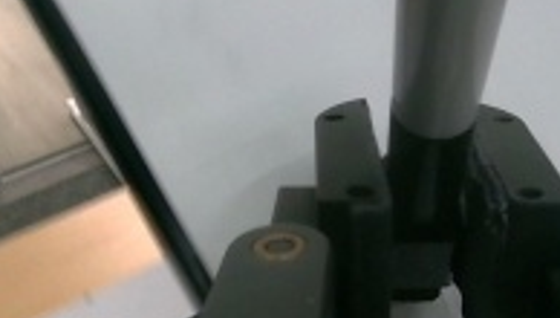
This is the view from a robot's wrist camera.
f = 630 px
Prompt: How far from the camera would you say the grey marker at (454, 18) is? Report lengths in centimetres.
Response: Depth: 7.5 centimetres.

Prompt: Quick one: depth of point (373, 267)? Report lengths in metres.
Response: It's about 0.083 metres away.

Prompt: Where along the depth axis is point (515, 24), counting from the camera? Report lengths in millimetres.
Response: Close to 139 millimetres.

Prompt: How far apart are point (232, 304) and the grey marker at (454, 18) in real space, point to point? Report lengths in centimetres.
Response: They're about 4.2 centimetres apart.

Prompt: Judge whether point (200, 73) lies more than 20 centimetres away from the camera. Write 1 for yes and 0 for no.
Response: 0

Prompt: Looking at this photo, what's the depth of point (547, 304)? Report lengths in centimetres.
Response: Depth: 8.1 centimetres.

